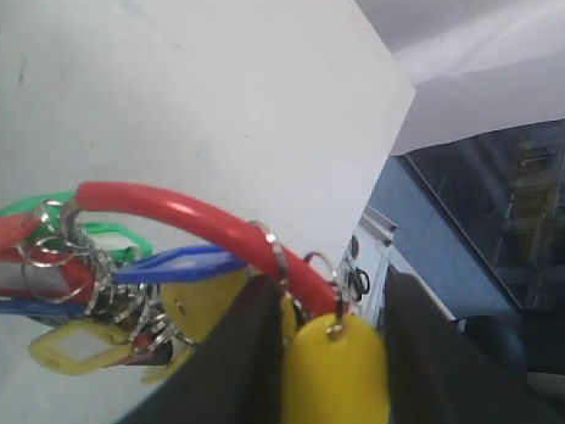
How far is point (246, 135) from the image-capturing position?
0.581 m

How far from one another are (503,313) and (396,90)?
1.789 m

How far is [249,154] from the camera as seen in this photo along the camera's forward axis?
1.904 ft

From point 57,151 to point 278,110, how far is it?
23.4 centimetres

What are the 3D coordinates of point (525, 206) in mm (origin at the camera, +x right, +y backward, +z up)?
(1041, -2530, 22)

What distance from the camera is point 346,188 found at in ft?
2.207

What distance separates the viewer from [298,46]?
2.130ft

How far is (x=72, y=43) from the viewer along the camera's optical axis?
472 mm

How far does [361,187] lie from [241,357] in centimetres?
61.2

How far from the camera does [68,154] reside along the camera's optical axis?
460mm

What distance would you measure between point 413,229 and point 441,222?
0.178m

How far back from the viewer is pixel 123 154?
490 mm

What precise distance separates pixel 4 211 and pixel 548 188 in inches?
97.96

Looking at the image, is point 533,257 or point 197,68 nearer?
point 197,68

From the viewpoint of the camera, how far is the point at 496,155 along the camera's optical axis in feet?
8.040

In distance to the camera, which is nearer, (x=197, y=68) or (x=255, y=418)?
(x=255, y=418)

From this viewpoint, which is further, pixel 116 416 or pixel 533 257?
pixel 533 257

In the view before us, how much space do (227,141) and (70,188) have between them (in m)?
0.156

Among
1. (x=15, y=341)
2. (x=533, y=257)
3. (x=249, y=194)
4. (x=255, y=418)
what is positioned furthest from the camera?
(x=533, y=257)

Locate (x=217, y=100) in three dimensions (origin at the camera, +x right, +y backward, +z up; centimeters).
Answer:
(-6.1, -56.2, 10.5)

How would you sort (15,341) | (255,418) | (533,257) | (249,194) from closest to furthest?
(255,418)
(15,341)
(249,194)
(533,257)

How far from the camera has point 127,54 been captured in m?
0.503

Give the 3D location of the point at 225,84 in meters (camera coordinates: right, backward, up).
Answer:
(-0.054, -0.571, 0.122)
